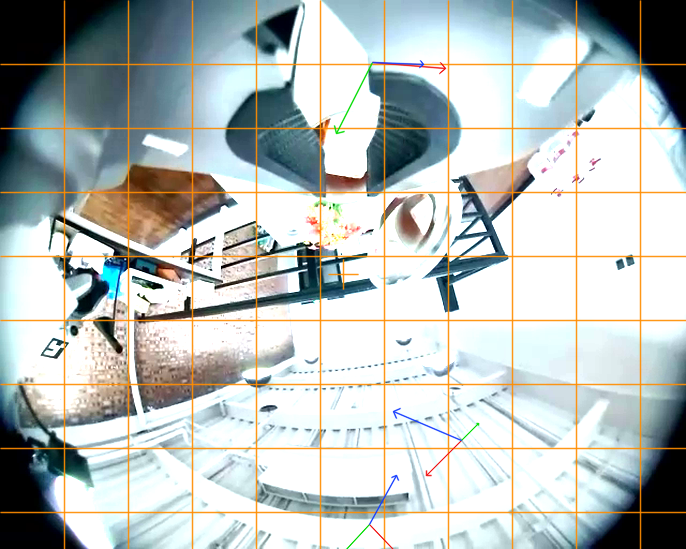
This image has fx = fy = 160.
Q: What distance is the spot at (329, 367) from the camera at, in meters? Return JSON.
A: {"value_m": 5.90}
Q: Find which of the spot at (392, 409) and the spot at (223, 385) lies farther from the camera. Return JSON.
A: {"value": "spot at (223, 385)"}
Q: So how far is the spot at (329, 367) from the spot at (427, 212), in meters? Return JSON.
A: {"value_m": 6.87}
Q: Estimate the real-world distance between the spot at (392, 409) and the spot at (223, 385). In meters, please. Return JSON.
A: {"value_m": 3.62}
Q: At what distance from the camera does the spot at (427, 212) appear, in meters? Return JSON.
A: {"value_m": 0.14}
